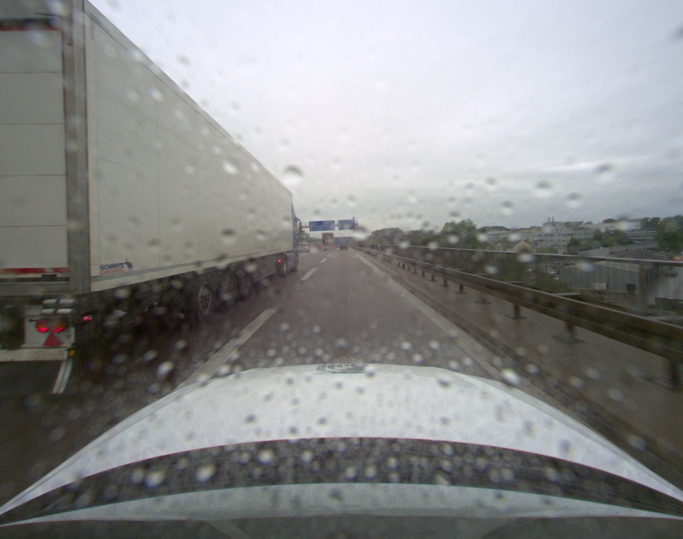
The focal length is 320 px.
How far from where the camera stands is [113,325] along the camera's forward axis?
334 centimetres

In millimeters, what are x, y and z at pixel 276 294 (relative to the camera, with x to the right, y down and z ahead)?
(-1824, 663, 9095)

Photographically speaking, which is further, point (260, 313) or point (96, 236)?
point (260, 313)

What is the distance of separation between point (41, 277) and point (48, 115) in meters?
1.34

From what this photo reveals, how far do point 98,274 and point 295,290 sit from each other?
6957 mm

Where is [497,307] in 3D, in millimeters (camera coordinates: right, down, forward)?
(2939, 695, 6220)

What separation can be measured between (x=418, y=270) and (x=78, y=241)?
40.4 ft

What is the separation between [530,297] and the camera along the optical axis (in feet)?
15.7

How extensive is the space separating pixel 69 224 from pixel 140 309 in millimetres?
1260

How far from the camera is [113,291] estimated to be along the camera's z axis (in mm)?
3421

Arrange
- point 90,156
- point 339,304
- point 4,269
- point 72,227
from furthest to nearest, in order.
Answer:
1. point 339,304
2. point 90,156
3. point 72,227
4. point 4,269

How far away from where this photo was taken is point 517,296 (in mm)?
5021

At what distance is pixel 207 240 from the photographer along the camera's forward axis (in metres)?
5.93

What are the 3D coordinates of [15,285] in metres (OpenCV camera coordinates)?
(-2.46, 0.12, 2.44)

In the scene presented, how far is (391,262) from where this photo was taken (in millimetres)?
19539

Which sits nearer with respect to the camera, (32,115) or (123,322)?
(32,115)

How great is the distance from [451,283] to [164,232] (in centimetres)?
765

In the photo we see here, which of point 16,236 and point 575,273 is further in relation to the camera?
point 575,273

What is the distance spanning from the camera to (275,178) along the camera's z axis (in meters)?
12.0

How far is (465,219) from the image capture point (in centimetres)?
6240

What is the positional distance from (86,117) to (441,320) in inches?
225

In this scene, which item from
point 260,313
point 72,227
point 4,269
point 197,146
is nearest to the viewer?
point 4,269
